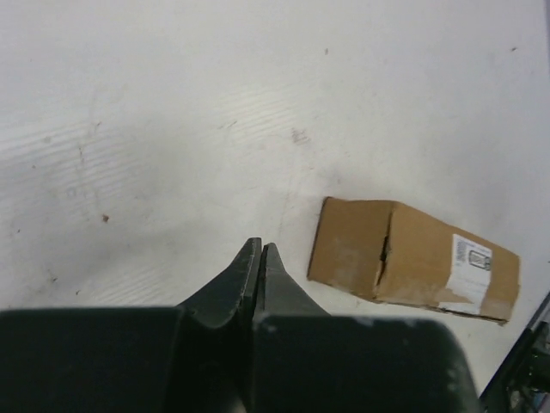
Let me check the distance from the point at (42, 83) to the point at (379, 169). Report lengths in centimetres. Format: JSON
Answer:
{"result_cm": 27.9}
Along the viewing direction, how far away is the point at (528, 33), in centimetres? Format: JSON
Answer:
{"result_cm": 54.6}
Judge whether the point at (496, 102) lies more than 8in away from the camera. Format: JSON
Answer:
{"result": true}
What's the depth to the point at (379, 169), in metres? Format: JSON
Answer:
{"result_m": 0.335}
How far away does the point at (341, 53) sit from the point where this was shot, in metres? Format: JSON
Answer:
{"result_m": 0.299}
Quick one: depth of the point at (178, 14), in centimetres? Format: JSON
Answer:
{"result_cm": 21.3}
